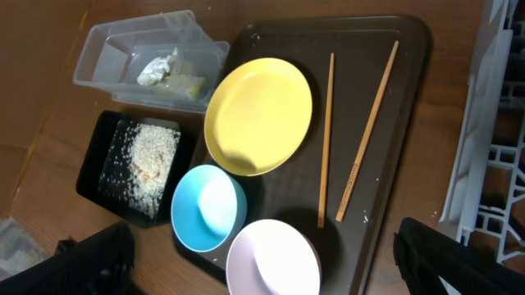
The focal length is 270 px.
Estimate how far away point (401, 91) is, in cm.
31.9
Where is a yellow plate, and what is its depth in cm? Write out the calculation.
Pixel: (259, 107)
Edges: (215, 159), (301, 73)
Span in pixels = √((301 − 215)² + (159 − 73)²) = 122 px
Physical span ≈ 18.4 cm
Depth = focal length × physical span ÷ span in pixels = 270 × 18.4 ÷ 122 = 40.7 cm
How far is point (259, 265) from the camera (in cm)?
34.7
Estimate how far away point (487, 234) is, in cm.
24.9
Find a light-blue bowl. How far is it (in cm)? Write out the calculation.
Pixel: (208, 203)
Edges: (184, 176), (226, 238)
Span in pixels = √((226 − 184)² + (238 − 176)²) = 75 px
Physical span ≈ 11.3 cm
Depth = focal length × physical span ÷ span in pixels = 270 × 11.3 ÷ 75 = 40.7 cm
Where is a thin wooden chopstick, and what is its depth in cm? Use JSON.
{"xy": [341, 211], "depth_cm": 31.9}
